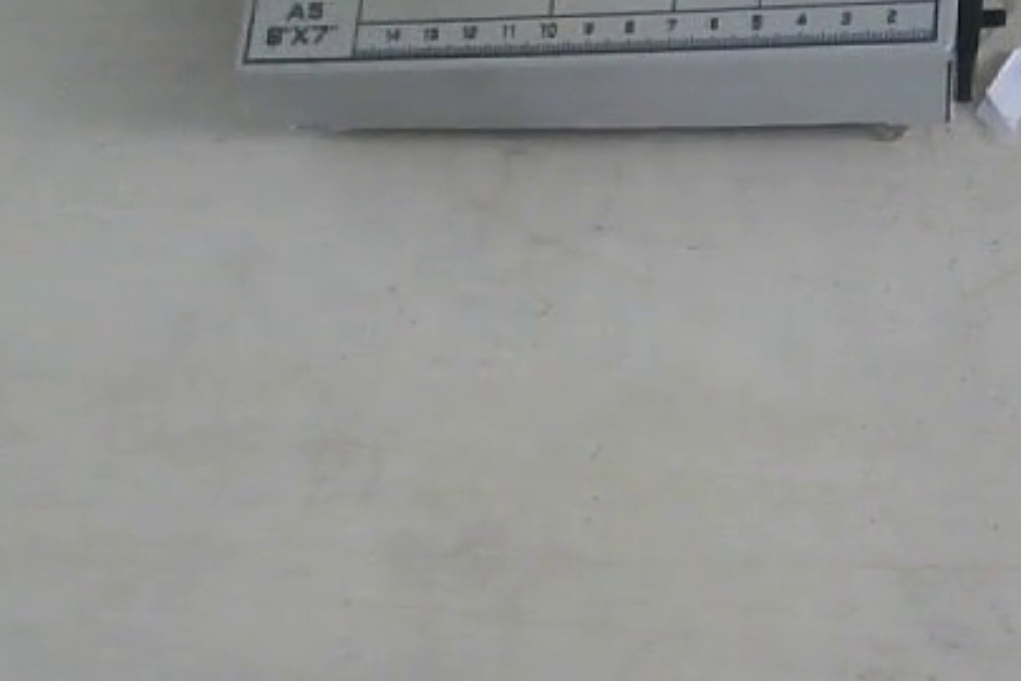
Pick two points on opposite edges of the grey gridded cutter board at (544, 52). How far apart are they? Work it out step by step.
Real size ≈ 17.5 cm
Edges: (243, 52), (951, 52)
Size in pixels = 951 - 243 = 708 px
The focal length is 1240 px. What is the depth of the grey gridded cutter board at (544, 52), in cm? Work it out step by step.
Distance = focal length × real size / size in pixels = 1240 × 17.5 / 708 = 30.6 cm
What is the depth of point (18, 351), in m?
0.364
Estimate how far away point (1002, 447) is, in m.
0.293
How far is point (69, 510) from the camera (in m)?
0.350
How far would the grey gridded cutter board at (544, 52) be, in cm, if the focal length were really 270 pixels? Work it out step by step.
Distance = focal length × real size / size in pixels = 270 × 17.5 / 708 = 6.7 cm
